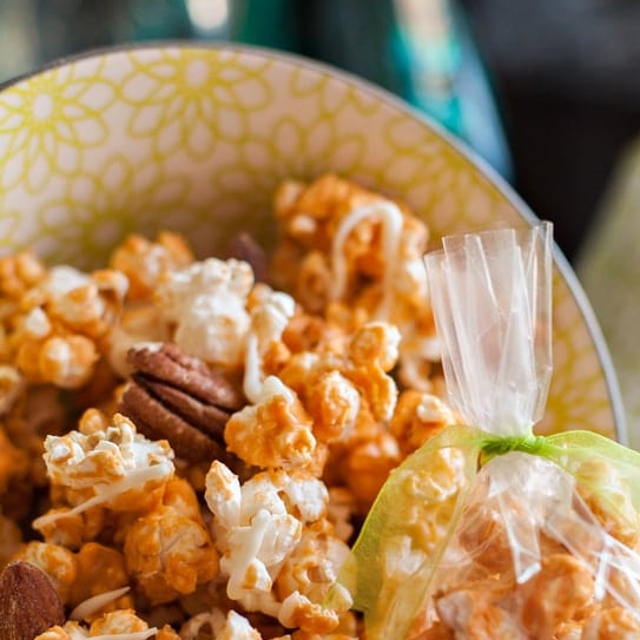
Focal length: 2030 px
need width of the pecan half at [179, 401]
Give it in centimetres. Just the number.
2.2
